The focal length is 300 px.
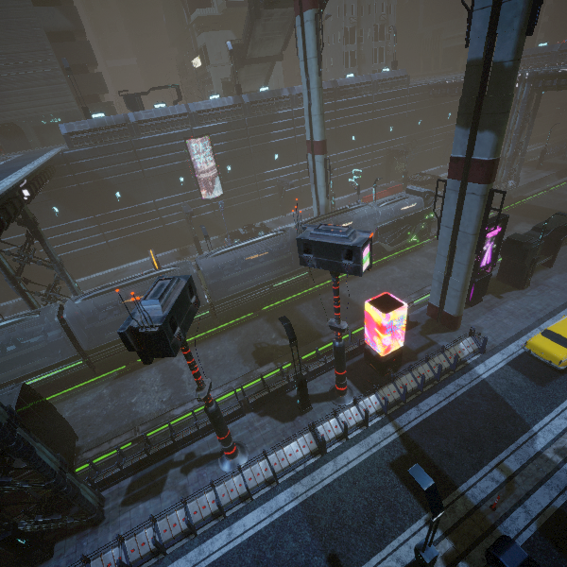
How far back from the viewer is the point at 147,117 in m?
30.4

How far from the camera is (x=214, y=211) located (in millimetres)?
36669

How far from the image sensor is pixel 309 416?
50.4 ft

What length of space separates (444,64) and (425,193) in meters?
54.1

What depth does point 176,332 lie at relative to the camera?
885cm

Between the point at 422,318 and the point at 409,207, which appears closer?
the point at 422,318

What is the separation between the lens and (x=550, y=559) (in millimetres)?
9670

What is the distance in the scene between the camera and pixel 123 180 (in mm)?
31125

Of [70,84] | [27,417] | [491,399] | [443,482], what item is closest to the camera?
[443,482]

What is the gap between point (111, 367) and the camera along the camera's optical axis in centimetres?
2043

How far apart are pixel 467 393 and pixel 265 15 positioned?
36539 millimetres

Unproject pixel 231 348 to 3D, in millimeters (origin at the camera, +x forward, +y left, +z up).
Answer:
(22086, 3738, -4769)

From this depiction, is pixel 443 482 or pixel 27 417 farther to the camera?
pixel 27 417

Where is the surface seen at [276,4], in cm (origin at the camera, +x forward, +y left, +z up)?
(2690, 58, 2425)

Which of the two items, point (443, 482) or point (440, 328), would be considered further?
point (440, 328)

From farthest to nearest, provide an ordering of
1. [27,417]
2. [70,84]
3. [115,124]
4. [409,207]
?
1. [70,84]
2. [115,124]
3. [409,207]
4. [27,417]

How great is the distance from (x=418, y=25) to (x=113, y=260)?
248ft

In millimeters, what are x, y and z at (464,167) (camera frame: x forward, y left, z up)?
(14472, -8688, 5523)

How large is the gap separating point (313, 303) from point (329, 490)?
574 inches

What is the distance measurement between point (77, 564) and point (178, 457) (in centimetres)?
474

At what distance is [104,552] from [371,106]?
4772cm

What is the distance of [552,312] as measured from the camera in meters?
19.0

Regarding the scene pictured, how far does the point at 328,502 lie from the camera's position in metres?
12.0
